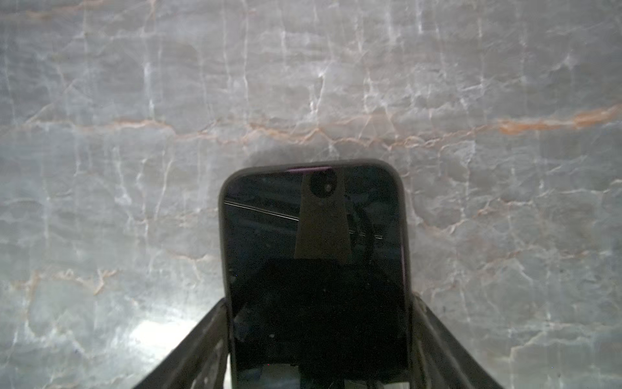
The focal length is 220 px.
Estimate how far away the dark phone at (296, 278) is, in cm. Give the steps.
True size ≈ 7.2 cm
Edge pixels: (224, 283), (408, 271)
Apparent size = √((408 - 224)² + (283 - 271)²) = 184 px
Depth = focal length × true size / apparent size = 220 × 7.2 / 184 = 8.6 cm
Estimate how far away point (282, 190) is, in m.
0.09
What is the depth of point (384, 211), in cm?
8.4
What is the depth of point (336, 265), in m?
0.09
